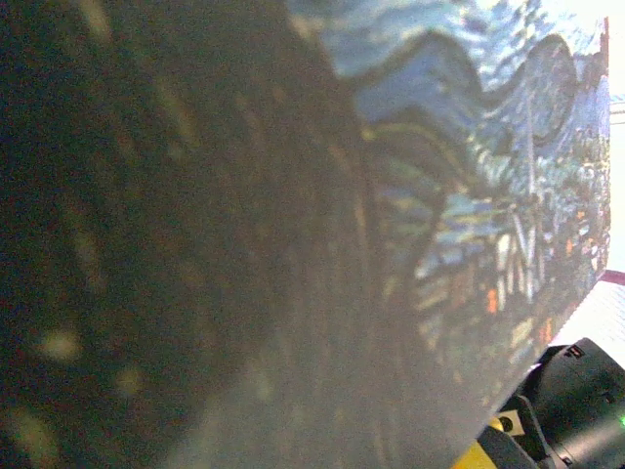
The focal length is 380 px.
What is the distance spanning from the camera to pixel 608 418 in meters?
0.188

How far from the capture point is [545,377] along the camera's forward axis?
0.215 m
